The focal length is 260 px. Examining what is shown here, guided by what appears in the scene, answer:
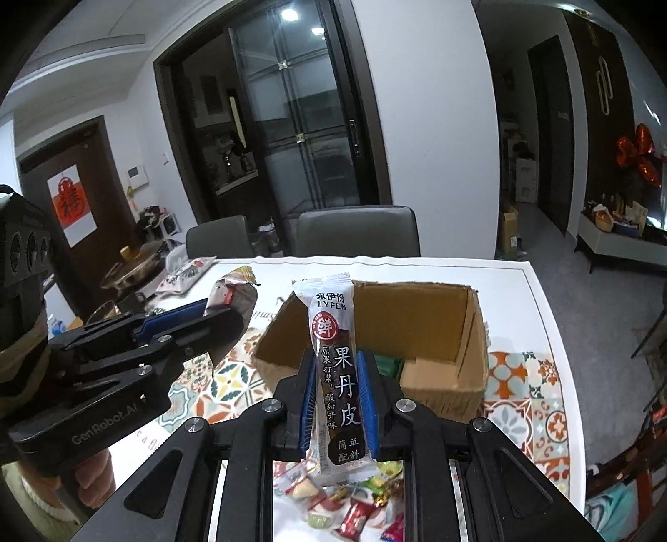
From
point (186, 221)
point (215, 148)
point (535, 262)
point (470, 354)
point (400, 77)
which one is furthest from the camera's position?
point (215, 148)

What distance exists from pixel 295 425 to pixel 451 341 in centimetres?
32.1

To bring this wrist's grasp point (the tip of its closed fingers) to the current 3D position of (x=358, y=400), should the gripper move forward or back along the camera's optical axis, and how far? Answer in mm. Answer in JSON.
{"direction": "back", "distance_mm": 30}

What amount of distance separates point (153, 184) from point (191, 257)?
1525 mm

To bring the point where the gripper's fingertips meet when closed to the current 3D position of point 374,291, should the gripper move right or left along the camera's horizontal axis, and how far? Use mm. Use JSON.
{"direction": "right", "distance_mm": 46}

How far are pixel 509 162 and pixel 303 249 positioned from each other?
3.408 m

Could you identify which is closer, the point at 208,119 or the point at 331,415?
the point at 331,415

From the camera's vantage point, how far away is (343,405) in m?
0.098

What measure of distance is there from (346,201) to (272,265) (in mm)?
943

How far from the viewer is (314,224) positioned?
0.763m

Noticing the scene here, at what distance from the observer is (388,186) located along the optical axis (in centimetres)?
128.7

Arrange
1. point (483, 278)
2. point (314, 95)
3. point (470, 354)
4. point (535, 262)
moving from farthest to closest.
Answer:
1. point (535, 262)
2. point (314, 95)
3. point (483, 278)
4. point (470, 354)

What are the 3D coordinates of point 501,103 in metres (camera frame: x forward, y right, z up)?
(2.441, 2.394, 2.687)

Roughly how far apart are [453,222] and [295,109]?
112.5cm

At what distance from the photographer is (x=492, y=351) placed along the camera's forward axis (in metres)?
0.361

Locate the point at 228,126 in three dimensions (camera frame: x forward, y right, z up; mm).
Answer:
(2499, -1335, 1972)

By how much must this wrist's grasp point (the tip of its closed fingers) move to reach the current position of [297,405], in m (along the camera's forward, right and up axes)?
(-0.052, -0.014, -0.002)

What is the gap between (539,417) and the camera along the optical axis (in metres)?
0.243

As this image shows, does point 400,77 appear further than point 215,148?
No

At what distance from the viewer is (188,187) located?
169.9cm

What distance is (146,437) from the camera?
322mm

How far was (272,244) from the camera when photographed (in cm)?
246.4

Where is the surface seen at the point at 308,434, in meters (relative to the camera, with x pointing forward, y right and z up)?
(0.072, -0.009, -0.047)

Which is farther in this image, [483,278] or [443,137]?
[443,137]

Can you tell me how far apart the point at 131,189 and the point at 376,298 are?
8.056 ft

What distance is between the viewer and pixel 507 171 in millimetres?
2678

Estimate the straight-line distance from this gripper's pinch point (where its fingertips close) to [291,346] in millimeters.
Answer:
217
